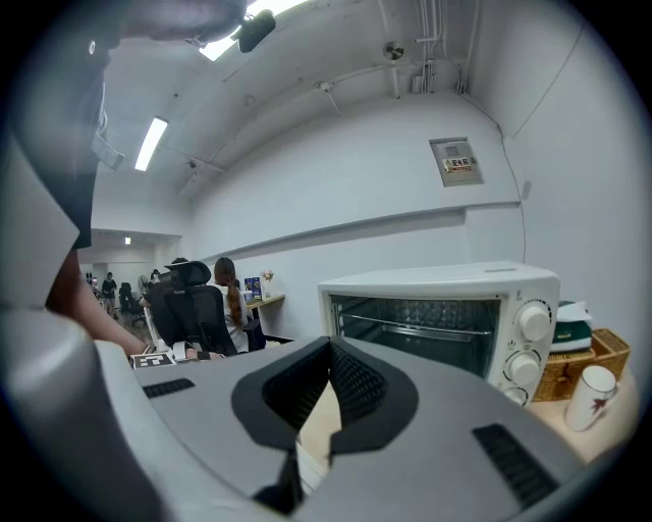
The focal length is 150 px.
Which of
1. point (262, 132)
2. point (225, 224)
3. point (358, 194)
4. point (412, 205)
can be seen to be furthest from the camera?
point (225, 224)

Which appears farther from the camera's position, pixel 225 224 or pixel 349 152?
pixel 225 224

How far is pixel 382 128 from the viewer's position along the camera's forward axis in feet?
4.334

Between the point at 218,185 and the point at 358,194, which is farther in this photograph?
the point at 218,185

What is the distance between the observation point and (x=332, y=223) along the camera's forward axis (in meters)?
1.589

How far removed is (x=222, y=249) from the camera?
2354 mm

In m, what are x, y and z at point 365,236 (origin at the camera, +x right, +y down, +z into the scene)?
(0.371, -0.264, 1.553)

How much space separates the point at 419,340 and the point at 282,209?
6.219ft

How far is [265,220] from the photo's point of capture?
194.4cm

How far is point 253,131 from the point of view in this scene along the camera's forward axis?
5.413 feet

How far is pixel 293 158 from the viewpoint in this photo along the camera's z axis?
1742mm

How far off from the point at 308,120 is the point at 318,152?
632 millimetres

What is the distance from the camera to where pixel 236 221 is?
2173 mm

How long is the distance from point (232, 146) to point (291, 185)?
4.318ft

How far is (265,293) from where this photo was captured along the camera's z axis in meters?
1.806

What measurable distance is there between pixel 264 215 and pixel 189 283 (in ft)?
4.591

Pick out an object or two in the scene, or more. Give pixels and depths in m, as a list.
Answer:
- open oven (448, 317): 0.340 m

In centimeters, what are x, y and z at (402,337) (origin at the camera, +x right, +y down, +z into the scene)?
(22.4, 23.4, 41.5)
